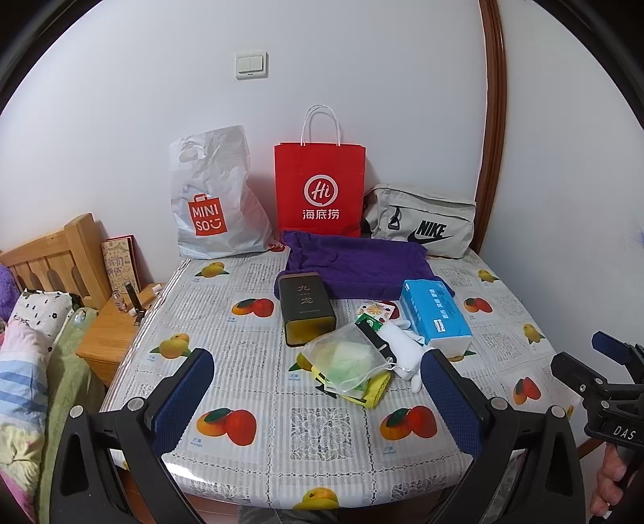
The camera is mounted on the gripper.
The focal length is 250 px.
**Question:** Which is the far one, the white plastic bag seen at (213, 198) or the grey Nike bag seen at (421, 222)?
(A) the white plastic bag
(B) the grey Nike bag
**Answer:** B

**Question:** Estimate the distance from the camera to the white glove seen at (407, 357).
(A) 12 in
(B) 7 in
(C) 4 in
(D) 22 in
**Answer:** A

**Question:** Tell me how far into the scene the table seen at (346, 480) sits, measured from the camera.
(A) 9 in
(B) 18 in
(C) 40 in
**Answer:** A

**Question:** So how far away from us is the red paper bag seen at (320, 190) in this picture?
(A) 15 in
(B) 59 in
(C) 37 in
(D) 23 in
**Answer:** D

**Question:** Measure how much further back the purple towel seen at (358, 262) is relative to the spot at pixel (162, 413).
(A) 21 in
(B) 14 in
(C) 9 in
(D) 6 in
**Answer:** A

